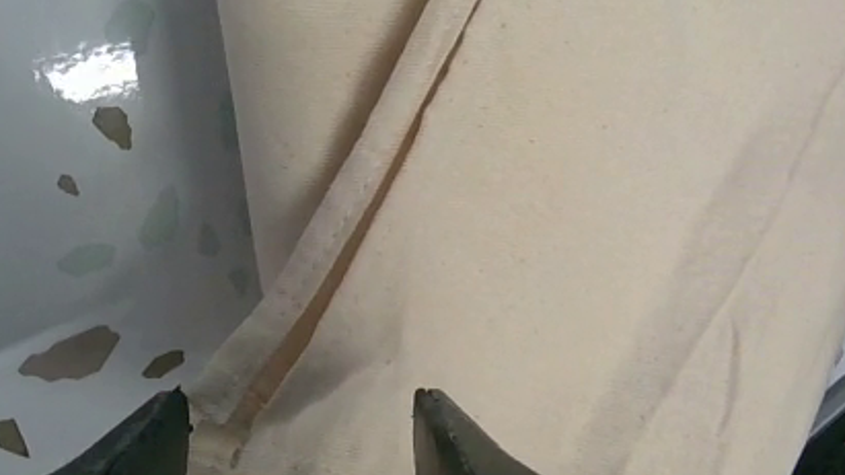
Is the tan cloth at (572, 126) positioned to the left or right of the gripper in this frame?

right

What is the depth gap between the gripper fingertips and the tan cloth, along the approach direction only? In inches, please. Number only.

2.2

